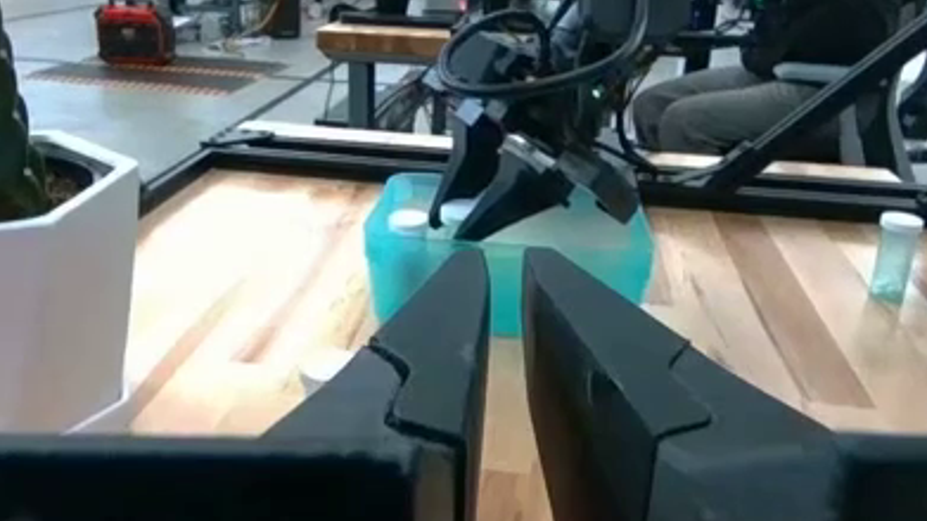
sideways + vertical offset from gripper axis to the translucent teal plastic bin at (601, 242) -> Right 8.8cm; down 16.8cm
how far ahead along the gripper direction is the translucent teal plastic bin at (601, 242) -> 35.1cm
